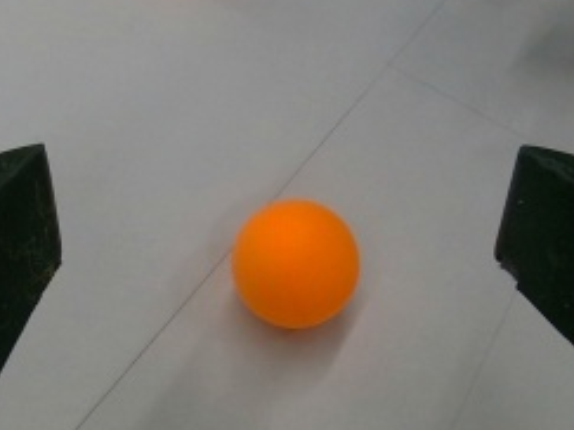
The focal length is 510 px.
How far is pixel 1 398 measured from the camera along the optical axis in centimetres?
14.8

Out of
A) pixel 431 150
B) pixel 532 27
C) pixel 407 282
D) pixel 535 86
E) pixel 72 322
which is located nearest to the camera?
pixel 72 322

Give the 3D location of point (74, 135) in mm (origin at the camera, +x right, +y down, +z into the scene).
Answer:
(-87, -32, 202)

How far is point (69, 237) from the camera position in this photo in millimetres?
179

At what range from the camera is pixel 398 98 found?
0.783 ft

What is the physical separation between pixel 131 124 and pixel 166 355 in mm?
99

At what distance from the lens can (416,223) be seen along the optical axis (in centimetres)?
20.4

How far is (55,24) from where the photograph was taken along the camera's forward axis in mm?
234

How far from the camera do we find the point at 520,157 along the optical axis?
9.3cm

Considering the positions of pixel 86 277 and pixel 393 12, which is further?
pixel 393 12

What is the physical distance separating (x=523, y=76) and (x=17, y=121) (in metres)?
0.234

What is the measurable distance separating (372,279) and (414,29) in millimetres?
146

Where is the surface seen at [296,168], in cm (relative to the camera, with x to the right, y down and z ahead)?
(0.3, -1.9, 20.9)

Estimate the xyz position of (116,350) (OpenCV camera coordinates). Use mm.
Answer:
(-55, 44, 161)

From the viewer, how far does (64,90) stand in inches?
8.43

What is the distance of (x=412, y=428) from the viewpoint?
0.532ft

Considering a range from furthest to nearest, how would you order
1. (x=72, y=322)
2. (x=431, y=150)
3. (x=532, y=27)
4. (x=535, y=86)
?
(x=532, y=27) → (x=535, y=86) → (x=431, y=150) → (x=72, y=322)

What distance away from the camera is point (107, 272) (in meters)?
0.174

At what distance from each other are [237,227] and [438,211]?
0.263 feet

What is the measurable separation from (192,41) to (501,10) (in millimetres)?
168

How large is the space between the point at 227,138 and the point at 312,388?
105 millimetres

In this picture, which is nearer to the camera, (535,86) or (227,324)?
(227,324)

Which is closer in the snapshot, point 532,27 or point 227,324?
point 227,324
